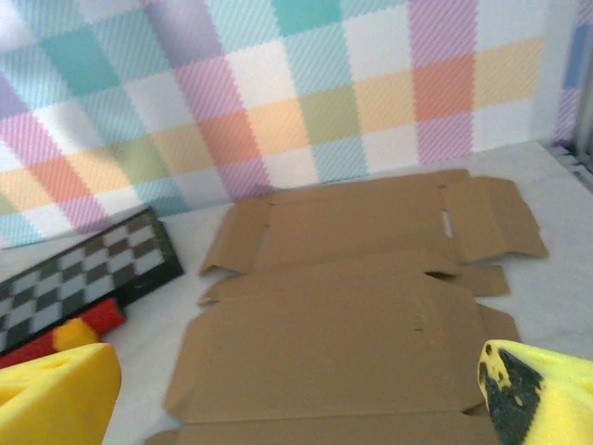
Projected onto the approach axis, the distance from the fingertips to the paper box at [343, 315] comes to 27.5 cm.
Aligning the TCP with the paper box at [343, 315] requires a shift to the right.
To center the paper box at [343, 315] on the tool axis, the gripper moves 5.8 cm to the right and 21.9 cm down.
